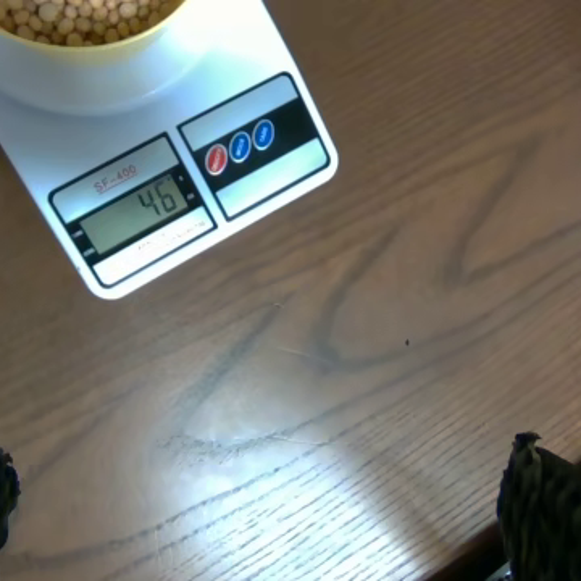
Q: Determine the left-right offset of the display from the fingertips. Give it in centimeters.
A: 5.5 left
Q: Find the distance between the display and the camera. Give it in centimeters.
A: 27.1
